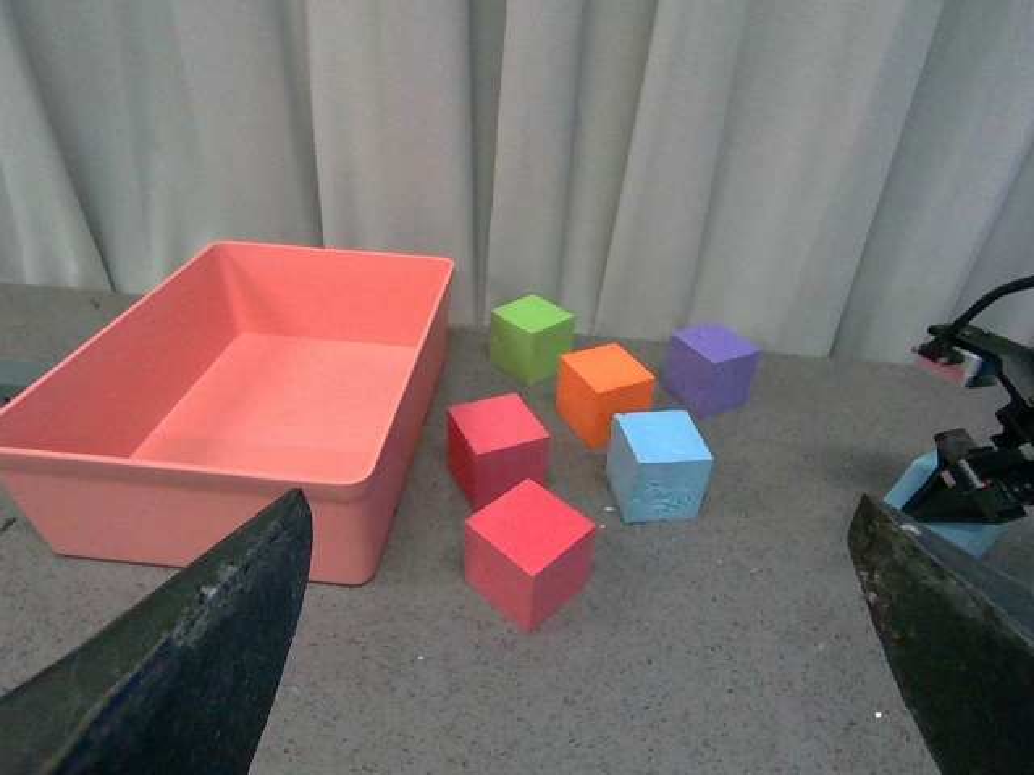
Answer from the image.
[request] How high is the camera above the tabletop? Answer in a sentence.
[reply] The lens's height over the tabletop is 34.5 cm.
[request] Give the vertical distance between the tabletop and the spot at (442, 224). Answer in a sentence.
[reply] Measured up from the tabletop, the spot at (442, 224) is at 11.8 cm.
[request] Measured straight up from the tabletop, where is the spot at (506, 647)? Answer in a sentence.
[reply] Relative to the tabletop, the height of the spot at (506, 647) is 0.0 cm.
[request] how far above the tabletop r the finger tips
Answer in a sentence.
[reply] The tool tip's height over the tabletop is 27.2 cm.
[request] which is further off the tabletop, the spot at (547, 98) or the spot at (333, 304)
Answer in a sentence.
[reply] The one that's higher is the spot at (547, 98).
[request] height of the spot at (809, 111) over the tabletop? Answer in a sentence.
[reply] The spot at (809, 111) is 25.5 cm above the tabletop.
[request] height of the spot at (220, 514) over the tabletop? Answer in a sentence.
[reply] Measured up from the tabletop, the spot at (220, 514) is at 6.6 cm.
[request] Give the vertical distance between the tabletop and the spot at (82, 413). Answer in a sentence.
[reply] Relative to the tabletop, the height of the spot at (82, 413) is 6.7 cm.
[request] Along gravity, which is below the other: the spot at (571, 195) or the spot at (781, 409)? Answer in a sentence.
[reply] Of the spot at (571, 195) and the spot at (781, 409), the spot at (781, 409) is lower.
